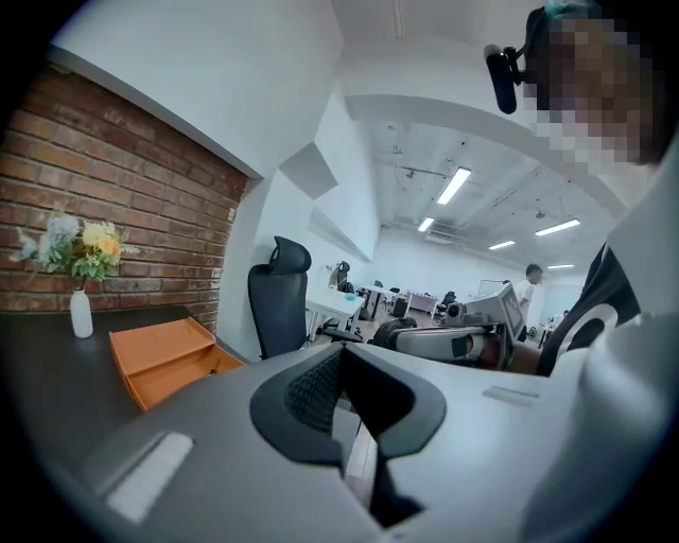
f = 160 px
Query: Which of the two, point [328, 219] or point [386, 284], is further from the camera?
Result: point [386, 284]
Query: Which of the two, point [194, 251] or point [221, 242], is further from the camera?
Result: point [221, 242]
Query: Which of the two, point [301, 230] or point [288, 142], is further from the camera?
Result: point [301, 230]
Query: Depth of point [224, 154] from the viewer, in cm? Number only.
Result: 46.9
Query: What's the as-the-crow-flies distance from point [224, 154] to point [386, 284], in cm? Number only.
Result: 482.6
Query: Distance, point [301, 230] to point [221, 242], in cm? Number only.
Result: 47.5
